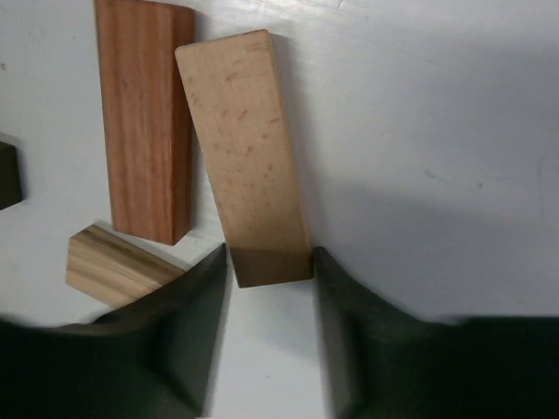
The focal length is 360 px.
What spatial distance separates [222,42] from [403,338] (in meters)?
0.102

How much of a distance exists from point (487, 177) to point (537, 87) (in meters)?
0.031

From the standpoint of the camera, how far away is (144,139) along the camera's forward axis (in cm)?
13.3

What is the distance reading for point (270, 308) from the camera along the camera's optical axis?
0.552 feet

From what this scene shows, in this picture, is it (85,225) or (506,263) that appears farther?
(85,225)

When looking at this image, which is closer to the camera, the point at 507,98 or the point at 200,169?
the point at 507,98

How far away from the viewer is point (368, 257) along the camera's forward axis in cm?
14.5

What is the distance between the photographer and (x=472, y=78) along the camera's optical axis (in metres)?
0.111

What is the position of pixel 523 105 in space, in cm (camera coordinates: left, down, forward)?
(-7.6, -3.2, 11.0)

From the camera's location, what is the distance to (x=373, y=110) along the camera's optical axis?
0.401 feet

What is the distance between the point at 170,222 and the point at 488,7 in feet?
0.424

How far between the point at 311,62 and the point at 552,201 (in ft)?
0.307

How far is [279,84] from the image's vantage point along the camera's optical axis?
12.7cm

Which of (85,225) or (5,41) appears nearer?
(5,41)

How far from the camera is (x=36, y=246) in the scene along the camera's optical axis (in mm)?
193

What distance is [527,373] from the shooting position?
0.099 feet

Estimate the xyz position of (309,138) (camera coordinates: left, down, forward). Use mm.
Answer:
(-11, -26, 132)
